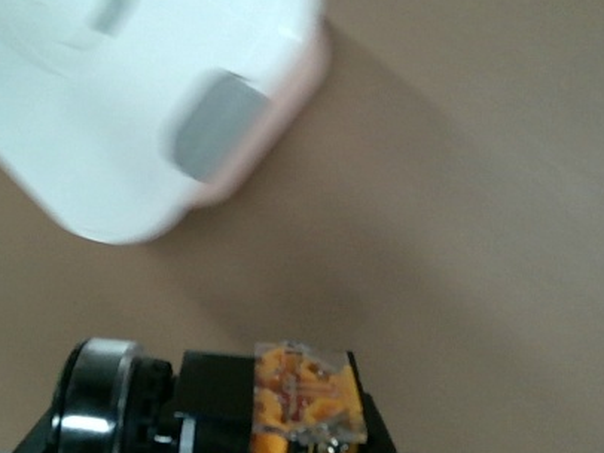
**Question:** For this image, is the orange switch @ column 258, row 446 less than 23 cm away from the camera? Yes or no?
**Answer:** Yes.

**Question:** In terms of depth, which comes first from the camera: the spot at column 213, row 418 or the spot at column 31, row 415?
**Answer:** The spot at column 213, row 418 is the nearer one.

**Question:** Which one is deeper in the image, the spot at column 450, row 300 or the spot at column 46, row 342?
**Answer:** The spot at column 46, row 342 sits farther back.

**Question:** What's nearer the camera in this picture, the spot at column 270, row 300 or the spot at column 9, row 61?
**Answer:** Looks like the spot at column 9, row 61.

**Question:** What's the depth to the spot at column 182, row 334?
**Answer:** Somewhere near 52.2 cm.

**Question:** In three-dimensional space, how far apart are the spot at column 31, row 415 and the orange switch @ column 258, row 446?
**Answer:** I'd say 55.1 cm.

